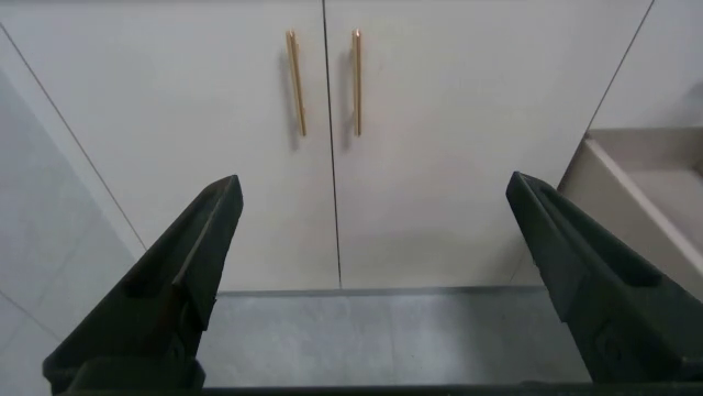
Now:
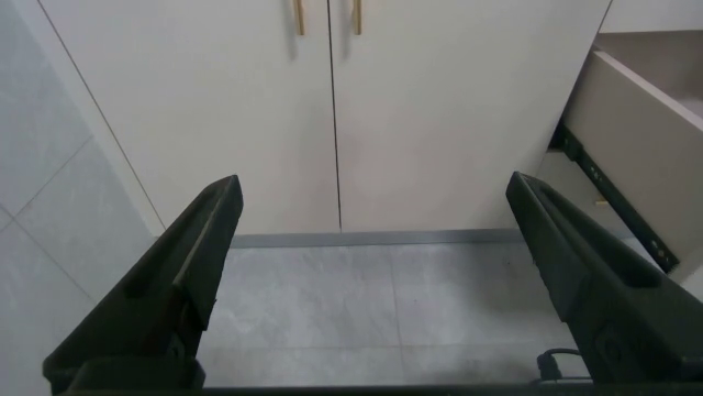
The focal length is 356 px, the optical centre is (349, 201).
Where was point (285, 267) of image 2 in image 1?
[285, 319]
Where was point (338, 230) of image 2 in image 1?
[338, 286]
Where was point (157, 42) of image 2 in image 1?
[163, 138]
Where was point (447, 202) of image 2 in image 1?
[444, 265]
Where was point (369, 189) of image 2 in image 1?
[368, 256]
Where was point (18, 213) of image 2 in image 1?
[29, 309]
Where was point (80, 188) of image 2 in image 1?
[88, 268]
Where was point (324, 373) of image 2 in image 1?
out of view
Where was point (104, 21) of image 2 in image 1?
[113, 122]
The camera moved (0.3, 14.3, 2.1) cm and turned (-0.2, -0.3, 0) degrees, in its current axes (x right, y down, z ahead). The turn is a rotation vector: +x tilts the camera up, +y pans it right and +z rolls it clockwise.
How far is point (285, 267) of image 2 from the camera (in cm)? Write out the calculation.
Match in image 1: (285, 319)
Lens distortion: small
Corrected for the turn = (285, 319) rotated by (0.2, 0.3, 0) degrees = (287, 318)
Shift in y = 318 - 267 = 51 px
Pixels from centre = 318 - 201 = 117 px
Depth = (focal length * move down - pixels from centre * move ahead) / shift = (356 * 14.3 - 117 * 2.1) / 51 = (5090.8 - 245.7) / 51 = 4845.1 / 51 = 95.0 cm
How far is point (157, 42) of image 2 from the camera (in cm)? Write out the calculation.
Match in image 1: (163, 138)
Lens distortion: small
Corrected for the turn = (163, 138) rotated by (0.2, 0.3, 0) degrees = (165, 137)
Shift in y = 137 - 42 = 95 px
Pixels from centre = 137 - 201 = -64 px
Depth = (focal length * move down - pixels from centre * move ahead) / shift = (356 * 14.3 - (-64) * 2.1) / 95 = (5090.8 - (-134.4)) / 95 = 5225.2 / 95 = 55.0 cm
